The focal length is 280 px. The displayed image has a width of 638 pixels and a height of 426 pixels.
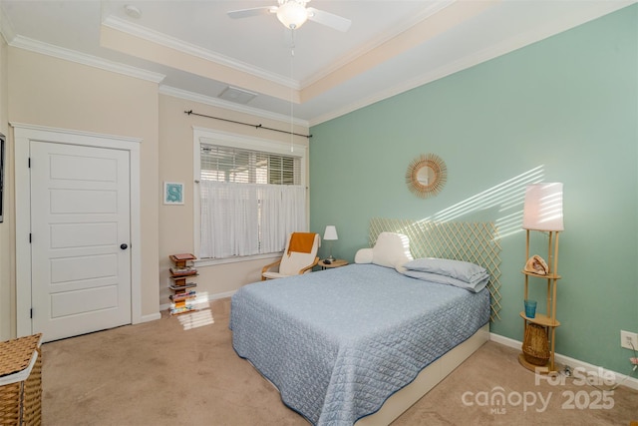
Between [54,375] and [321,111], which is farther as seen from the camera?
[321,111]

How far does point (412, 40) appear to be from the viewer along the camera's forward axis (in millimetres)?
2652

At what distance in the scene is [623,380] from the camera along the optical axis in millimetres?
1999

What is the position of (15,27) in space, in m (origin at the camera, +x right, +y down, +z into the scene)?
(-2.52, -1.54, 2.35)

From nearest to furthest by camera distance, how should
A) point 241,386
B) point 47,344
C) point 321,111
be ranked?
1. point 241,386
2. point 47,344
3. point 321,111

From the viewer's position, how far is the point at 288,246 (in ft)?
14.3

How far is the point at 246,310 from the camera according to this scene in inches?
91.9

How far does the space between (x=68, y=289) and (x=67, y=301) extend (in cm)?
12

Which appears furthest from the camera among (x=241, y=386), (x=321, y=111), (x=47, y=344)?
(x=321, y=111)

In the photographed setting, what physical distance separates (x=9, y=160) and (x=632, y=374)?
17.0ft

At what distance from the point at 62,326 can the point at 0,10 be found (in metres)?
2.72

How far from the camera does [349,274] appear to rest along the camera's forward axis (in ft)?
9.84

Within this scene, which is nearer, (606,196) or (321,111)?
(606,196)

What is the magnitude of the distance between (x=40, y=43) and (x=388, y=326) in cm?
379

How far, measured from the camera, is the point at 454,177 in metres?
2.97

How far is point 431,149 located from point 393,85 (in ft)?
3.15

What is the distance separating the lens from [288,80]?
12.7 feet

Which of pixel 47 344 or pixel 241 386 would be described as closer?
pixel 241 386

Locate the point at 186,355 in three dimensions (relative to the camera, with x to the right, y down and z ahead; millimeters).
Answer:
(-1142, 1233, 2445)

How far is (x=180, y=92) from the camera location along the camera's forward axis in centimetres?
360

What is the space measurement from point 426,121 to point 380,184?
948mm

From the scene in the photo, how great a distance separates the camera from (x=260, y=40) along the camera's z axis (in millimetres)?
2941

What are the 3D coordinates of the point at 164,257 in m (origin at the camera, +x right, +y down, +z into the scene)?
(-1.92, 0.56, 3.53)
